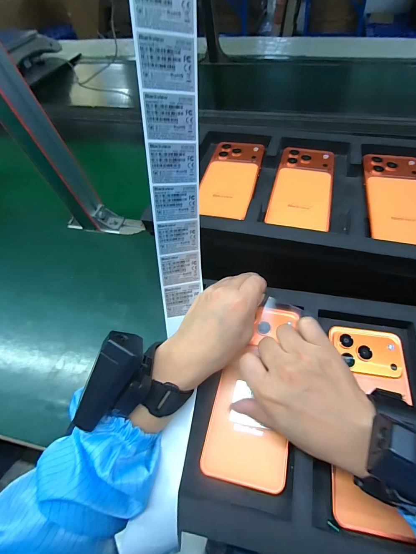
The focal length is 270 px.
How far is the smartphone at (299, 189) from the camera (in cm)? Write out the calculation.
Opposite edges: (306, 148), (296, 228)
Physical size across the line of sight: about 10.6 cm
Size in pixels = sqrt((306 - 296)^2 + (228 - 148)^2) = 81 px
Depth = focal length * physical size / size in pixels = 270 * 10.6 / 81 = 35.3 cm
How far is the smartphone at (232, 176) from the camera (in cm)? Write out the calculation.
Opposite edges: (239, 142), (220, 218)
Physical size across the line of sight: about 10.7 cm
Size in pixels = sqrt((239 - 220)^2 + (218 - 142)^2) = 78 px
Depth = focal length * physical size / size in pixels = 270 * 10.7 / 78 = 37.0 cm
